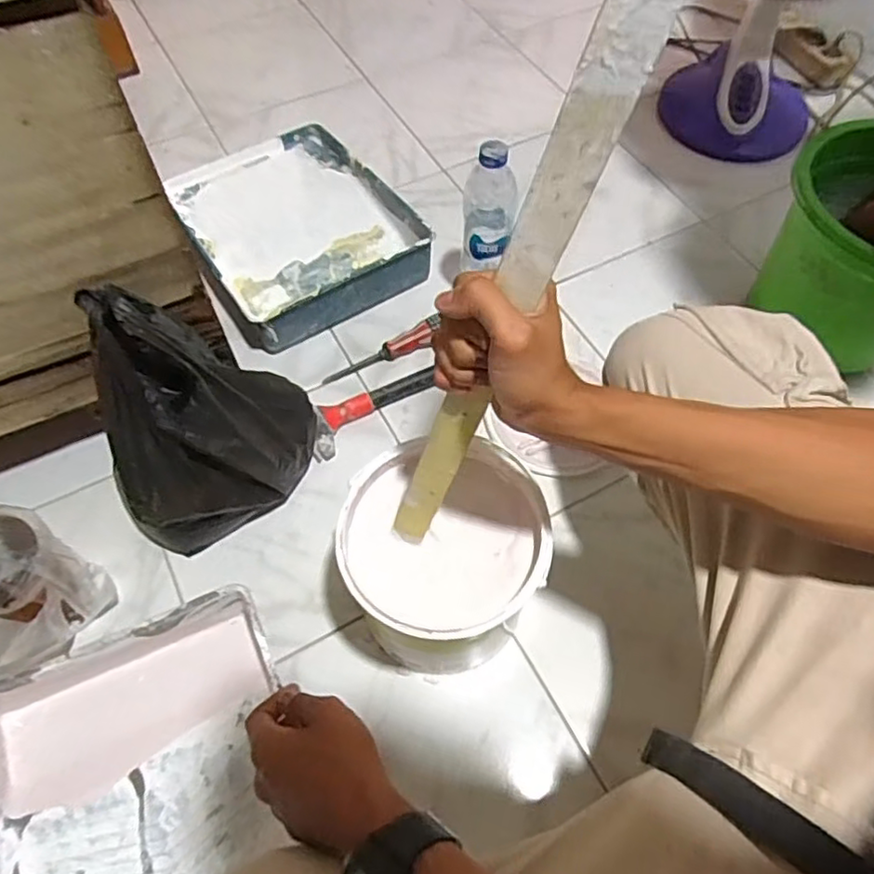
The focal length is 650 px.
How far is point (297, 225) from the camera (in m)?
0.926
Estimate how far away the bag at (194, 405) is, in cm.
65.3
